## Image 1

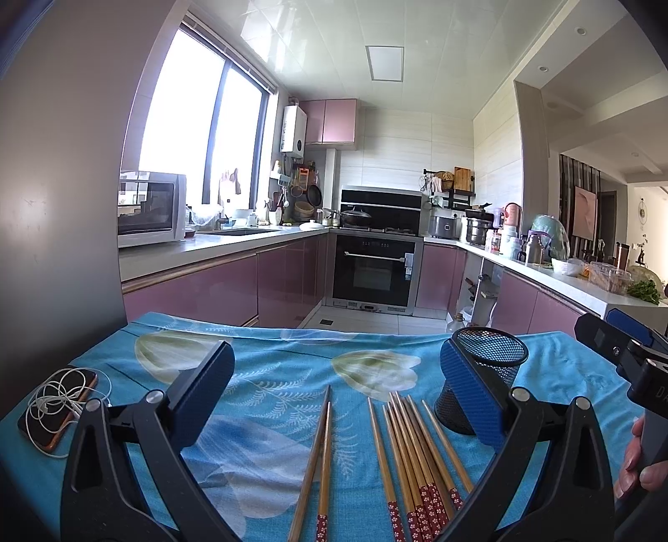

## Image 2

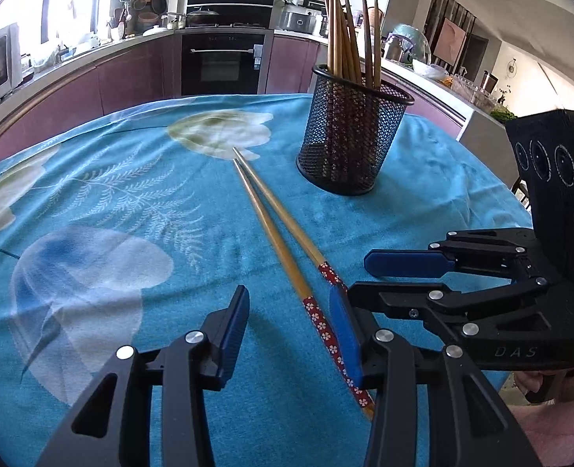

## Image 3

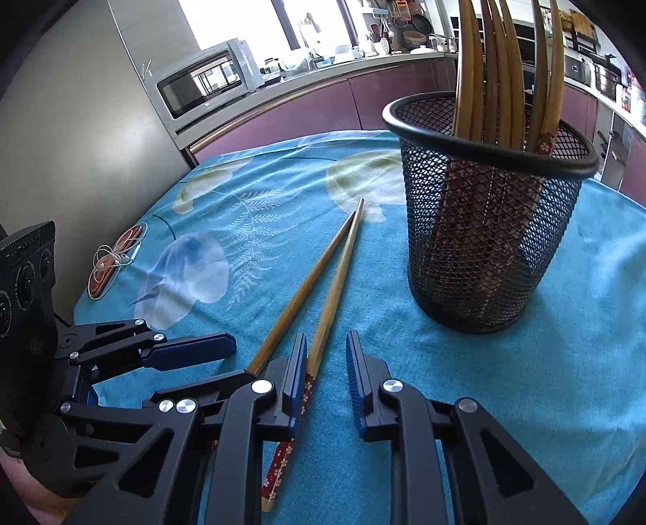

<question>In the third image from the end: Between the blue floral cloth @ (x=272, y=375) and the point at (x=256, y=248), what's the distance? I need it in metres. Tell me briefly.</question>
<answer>The distance is about 0.918 m.</answer>
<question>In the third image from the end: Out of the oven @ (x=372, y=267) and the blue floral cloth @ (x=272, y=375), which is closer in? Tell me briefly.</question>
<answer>The blue floral cloth, by the look of it.</answer>
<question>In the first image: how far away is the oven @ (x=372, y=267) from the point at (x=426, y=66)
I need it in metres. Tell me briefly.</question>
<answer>Close to 1.945 m.</answer>
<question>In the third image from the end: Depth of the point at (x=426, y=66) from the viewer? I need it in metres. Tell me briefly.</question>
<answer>Depth: 1.554 m.</answer>
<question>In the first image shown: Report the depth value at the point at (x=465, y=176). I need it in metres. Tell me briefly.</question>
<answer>I'd estimate 2.539 m.</answer>
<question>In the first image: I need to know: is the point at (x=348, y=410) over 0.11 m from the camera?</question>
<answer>yep</answer>
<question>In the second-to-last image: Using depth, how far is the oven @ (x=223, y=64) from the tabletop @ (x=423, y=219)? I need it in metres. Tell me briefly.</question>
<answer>Roughly 2.294 m.</answer>
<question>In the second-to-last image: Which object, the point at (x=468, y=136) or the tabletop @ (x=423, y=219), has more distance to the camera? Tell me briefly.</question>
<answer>The point at (x=468, y=136) is further.</answer>
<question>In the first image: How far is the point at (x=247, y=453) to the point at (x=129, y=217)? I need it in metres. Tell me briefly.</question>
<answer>It's about 0.787 m.</answer>
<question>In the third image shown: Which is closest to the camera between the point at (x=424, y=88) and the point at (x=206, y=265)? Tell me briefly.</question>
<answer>The point at (x=206, y=265) is the nearer one.</answer>
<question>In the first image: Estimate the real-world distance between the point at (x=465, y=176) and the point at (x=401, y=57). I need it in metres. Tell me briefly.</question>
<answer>roughly 1.556 m</answer>
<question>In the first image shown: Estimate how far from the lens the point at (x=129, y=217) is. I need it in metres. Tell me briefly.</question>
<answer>Its depth is about 0.605 m.</answer>
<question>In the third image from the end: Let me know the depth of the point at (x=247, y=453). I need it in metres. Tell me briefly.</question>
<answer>The depth is 0.178 m.</answer>
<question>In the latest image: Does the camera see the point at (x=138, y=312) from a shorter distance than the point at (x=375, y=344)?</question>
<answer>nope</answer>
